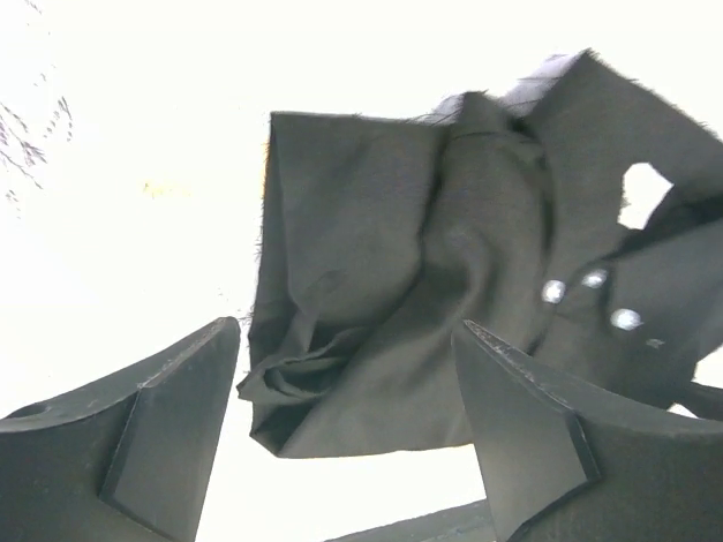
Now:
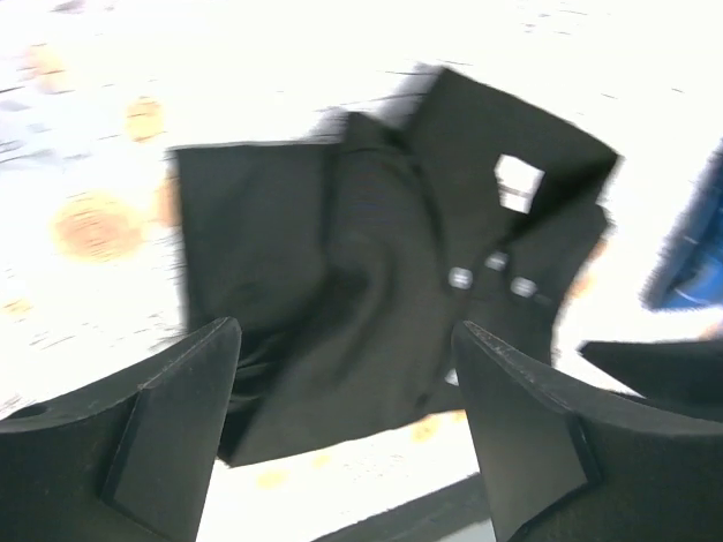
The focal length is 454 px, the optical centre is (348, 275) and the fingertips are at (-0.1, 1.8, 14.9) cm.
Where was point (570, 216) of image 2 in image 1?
[695, 241]
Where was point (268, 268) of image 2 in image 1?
[355, 256]
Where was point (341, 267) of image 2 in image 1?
[434, 265]
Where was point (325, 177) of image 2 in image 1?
[435, 161]
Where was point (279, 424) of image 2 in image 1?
[337, 423]
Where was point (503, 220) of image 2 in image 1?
[615, 235]
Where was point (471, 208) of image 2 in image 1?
[587, 216]
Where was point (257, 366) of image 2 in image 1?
[324, 360]
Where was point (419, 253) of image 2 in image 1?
[521, 259]
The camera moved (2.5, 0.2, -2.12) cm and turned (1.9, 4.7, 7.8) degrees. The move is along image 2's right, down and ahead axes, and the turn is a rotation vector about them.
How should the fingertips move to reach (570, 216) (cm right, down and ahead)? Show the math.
Match in image 1: (695, 241)
Lens distortion: small
With the camera's turn undone = (695, 241) rotated by (-1.9, -4.7, -7.8) degrees = (632, 216)
Shift in x = 632 - 570 = 62 px
Pixels from centre = 632 - 348 = 284 px
Depth = (focal length * move right - pixels from centre * move ahead) / shift = (454 * 2.5 - 284 * (-2.12)) / 62 = (1135 - (-602.08)) / 62 = 1737.08 / 62 = 28.0 cm
Right of the camera: about 13.9 cm
Down from the camera: about -3.7 cm
Offset = (right, down, depth) - fingertips = (13.9, -3.7, 28.0) - (-0.1, 1.8, 14.9) = (14.0, -5.5, 13.1) cm
Between the fingers? no
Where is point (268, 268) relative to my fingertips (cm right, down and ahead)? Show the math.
Match in image 1: (355, 256)
Lens distortion: small
With the camera's turn undone = (355, 256) rotated by (-1.9, -4.7, -7.8) degrees = (316, 273)
Shift in x = 316 - 268 = 48 px
Pixels from centre = 316 - 348 = -32 px
Depth = (focal length * move right - pixels from centre * move ahead) / shift = (454 * 2.5 - (-32) * (-2.12)) / 48 = (1135 - 67.84) / 48 = 1067.16 / 48 = 22.2 cm
Right of the camera = (x - centre x) * depth / focal length = (268 - 348) * 22.2 / 454 = -3.9 cm
Down from the camera = (y - centre y) * depth / focal length = (268 - 275) * 22.2 / 454 = -0.3 cm
Offset = (right, down, depth) - fingertips = (-3.9, -0.3, 22.2) - (-0.1, 1.8, 14.9) = (-3.8, -2.1, 7.3) cm
Between the fingers? no
